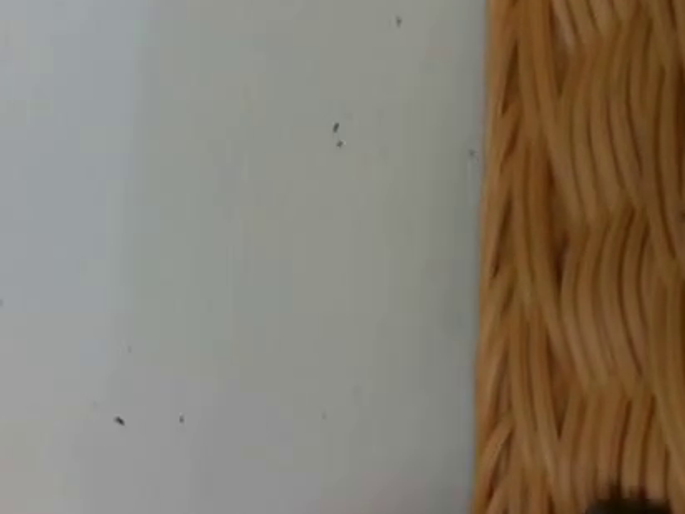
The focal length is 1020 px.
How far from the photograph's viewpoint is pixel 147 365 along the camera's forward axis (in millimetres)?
149

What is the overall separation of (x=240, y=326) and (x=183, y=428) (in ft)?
0.057

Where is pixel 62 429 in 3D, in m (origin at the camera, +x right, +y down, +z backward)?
(-0.040, 0.025, -0.144)

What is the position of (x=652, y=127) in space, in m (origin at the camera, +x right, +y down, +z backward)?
(0.036, -0.015, -0.122)

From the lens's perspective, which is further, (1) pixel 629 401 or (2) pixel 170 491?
(2) pixel 170 491

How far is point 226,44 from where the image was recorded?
0.161 metres

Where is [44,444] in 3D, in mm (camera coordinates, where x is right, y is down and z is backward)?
(-42, 26, -143)

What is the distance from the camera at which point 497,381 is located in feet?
0.466

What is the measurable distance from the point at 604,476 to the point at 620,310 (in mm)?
20

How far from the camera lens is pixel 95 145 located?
0.151m

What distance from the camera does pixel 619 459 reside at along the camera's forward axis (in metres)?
0.118

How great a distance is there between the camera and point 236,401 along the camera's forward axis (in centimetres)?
15.1

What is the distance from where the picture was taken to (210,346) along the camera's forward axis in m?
0.152

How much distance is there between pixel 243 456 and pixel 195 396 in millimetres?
11

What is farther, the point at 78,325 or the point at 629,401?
the point at 78,325

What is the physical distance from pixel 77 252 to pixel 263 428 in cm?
3.8

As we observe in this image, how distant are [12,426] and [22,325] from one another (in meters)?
0.014

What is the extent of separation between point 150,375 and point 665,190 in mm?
76

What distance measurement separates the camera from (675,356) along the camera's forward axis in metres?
0.112

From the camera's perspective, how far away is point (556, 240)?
0.135 metres
